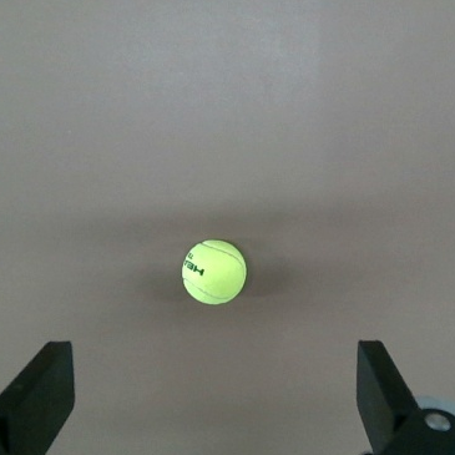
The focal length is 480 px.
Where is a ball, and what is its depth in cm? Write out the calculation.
Position in the image: (216, 272)
Opposite edges: (182, 272), (247, 272)
Size in pixels = 247 - 182 = 65 px
Real size ~ 6.5 cm
Depth = focal length * real size / size in pixels = 480 * 6.5 / 65 = 48.0 cm
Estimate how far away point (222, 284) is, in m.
0.475
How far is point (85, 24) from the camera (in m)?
0.505
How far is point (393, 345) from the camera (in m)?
0.547
